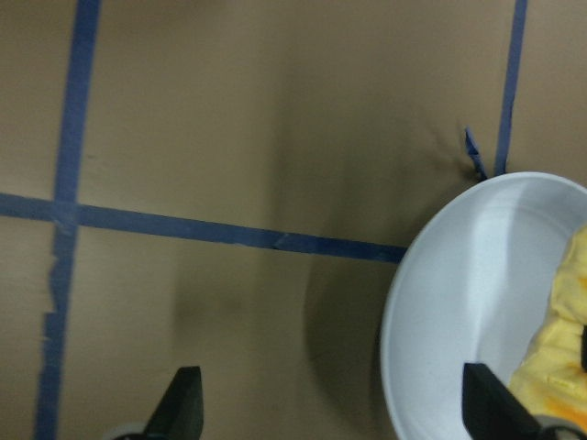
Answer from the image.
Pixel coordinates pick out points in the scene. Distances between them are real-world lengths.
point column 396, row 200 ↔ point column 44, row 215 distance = 18 centimeters.
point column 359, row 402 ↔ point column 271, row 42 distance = 21 centimeters.
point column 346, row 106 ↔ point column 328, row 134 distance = 2 centimeters.
